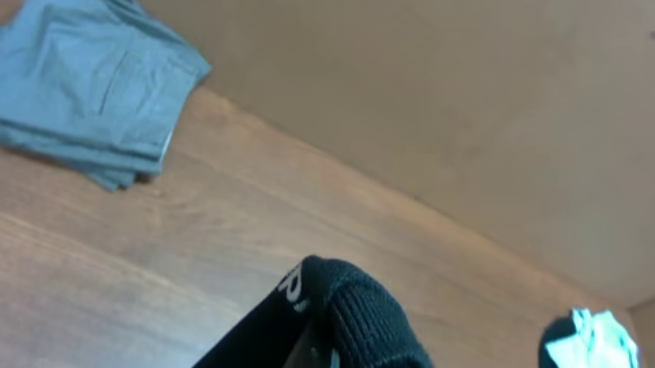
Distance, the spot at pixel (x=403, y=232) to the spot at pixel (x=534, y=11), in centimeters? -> roughly 45.4 centimetres
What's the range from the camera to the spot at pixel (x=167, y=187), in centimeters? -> About 68.0 centimetres from the camera.
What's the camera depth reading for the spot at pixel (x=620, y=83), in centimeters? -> 66.8 centimetres or so.
